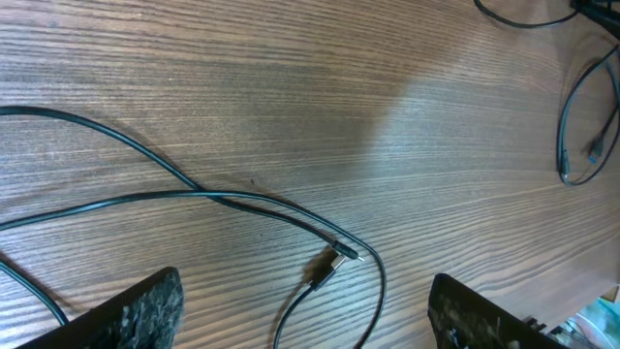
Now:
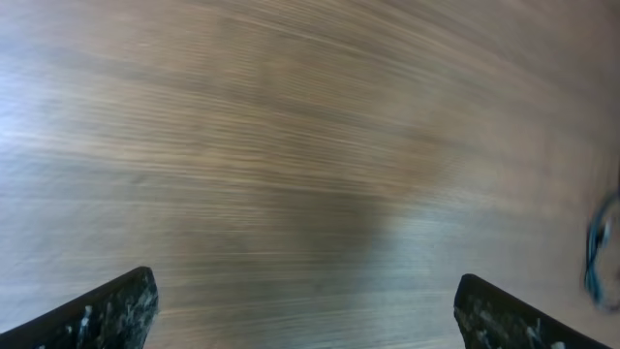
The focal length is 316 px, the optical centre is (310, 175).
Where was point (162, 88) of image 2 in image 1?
out of view
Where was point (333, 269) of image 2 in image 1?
[271, 161]
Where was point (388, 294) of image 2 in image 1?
[342, 185]
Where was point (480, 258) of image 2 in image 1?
[444, 141]
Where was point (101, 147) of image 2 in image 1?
out of view
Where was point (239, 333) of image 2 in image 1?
[164, 242]
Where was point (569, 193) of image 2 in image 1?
[545, 64]
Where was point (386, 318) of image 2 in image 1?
[341, 211]
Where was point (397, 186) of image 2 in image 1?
[343, 57]
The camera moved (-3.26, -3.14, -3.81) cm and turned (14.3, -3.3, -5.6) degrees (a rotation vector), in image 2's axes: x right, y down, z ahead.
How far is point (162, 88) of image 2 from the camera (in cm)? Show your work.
Match in image 1: out of view, so can't triangulate
Depth ~ 18.3 cm
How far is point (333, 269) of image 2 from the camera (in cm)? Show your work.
Match in image 1: (271, 161)
Lens distortion: small
With the camera's turn undone = (271, 161) rotated by (-14.3, 3.3, 5.6) degrees = (287, 238)
Parallax in x = 287 - 333 = -46 px
Pixels from centre = 287 - 310 = -23 px
Depth = (focal length * move right - pixels from centre * move ahead) / parallax = (316 * (-3.26) - (-23) * (-3.81)) / (-46) = (-1030.16 - 87.63) / (-46) = -1117.79 / (-46) = 24.3 cm
